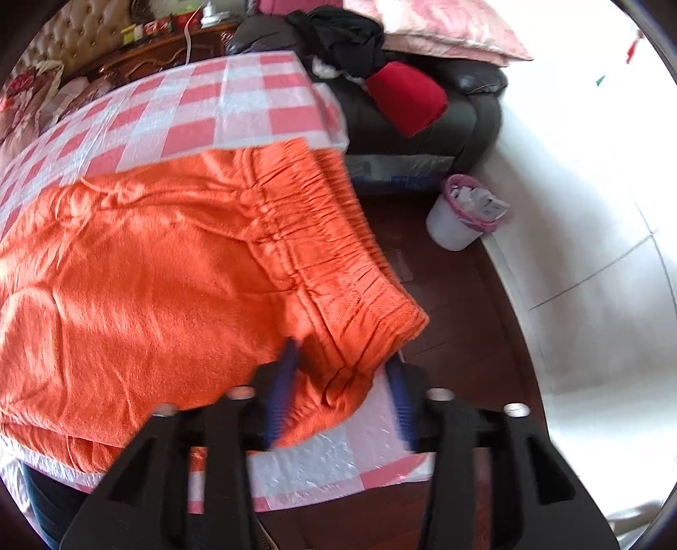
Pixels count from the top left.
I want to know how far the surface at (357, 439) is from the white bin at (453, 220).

84.6 centimetres.

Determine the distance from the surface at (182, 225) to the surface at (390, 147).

70.3 centimetres.

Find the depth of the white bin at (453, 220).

82.5 centimetres.

